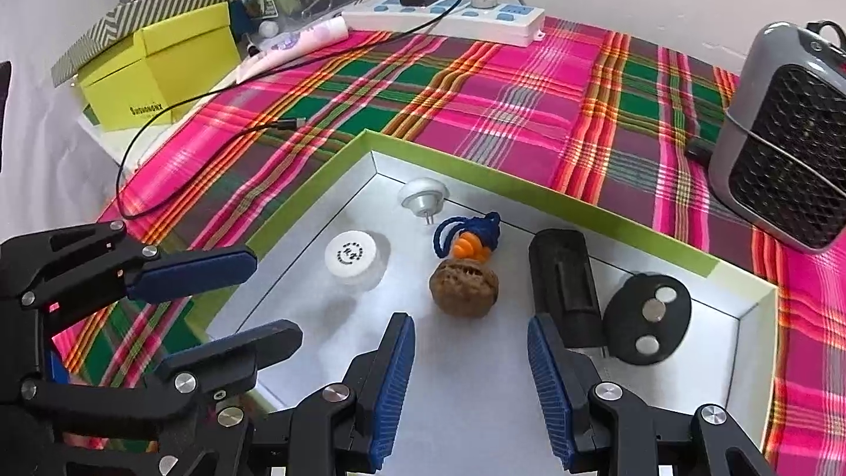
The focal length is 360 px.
Width-wise, the white lid at column 351, row 253 comes in at 27 millimeters.
The white lid at column 351, row 253 is at a depth of 168 millimeters.
